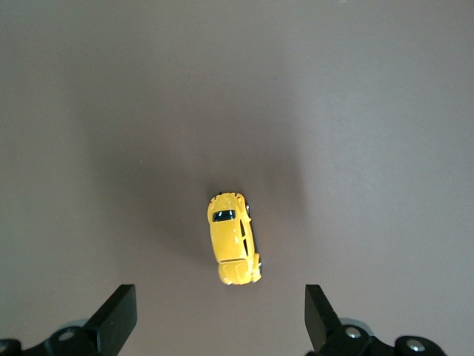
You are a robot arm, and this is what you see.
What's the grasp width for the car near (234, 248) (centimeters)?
4.7 centimeters

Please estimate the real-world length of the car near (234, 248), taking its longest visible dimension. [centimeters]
10.5 centimeters

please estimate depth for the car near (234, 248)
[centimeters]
29.9 centimeters

